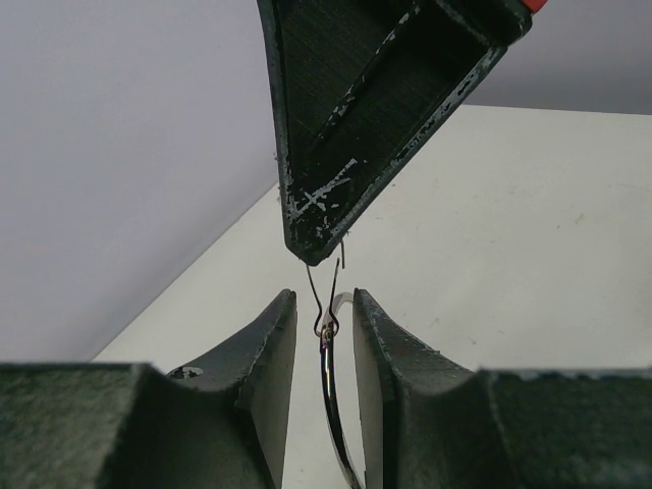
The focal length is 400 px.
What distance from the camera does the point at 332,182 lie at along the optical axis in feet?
0.394

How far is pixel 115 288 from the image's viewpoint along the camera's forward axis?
2.293 feet

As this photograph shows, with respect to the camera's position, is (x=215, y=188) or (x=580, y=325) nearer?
(x=580, y=325)

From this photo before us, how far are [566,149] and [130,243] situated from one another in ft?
2.298

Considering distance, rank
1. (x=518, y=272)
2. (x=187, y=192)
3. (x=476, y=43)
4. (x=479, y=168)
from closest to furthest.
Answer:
1. (x=476, y=43)
2. (x=518, y=272)
3. (x=479, y=168)
4. (x=187, y=192)

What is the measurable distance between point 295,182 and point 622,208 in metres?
0.476

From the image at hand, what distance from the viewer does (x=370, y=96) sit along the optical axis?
4.40 inches

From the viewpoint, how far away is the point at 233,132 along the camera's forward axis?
2.477ft

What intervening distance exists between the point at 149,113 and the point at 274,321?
2.158 ft

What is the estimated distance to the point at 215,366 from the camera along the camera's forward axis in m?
0.077

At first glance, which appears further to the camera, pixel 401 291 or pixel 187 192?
pixel 187 192

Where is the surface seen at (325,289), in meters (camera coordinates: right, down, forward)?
(-0.001, 0.058, 0.560)

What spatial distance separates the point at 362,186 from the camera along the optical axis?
0.392 feet

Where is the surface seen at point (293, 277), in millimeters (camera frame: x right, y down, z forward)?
(-49, 44, 604)

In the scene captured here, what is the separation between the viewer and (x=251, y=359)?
0.272 feet

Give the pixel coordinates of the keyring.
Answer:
(326, 367)

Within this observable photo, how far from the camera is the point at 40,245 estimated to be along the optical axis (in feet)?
1.998

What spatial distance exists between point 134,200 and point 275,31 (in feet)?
2.143
